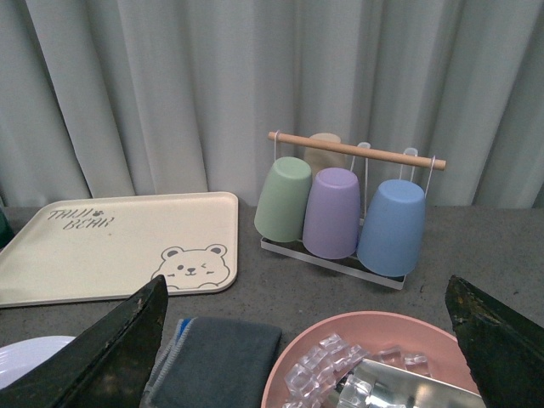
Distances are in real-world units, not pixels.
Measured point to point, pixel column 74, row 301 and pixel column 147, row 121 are 31 cm apart.
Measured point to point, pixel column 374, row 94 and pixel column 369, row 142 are 9 cm apart.
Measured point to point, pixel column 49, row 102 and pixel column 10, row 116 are 7 cm apart.
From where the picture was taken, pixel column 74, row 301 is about 47 cm away.
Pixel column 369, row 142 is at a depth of 65 cm.
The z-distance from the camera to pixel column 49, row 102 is 57 cm.
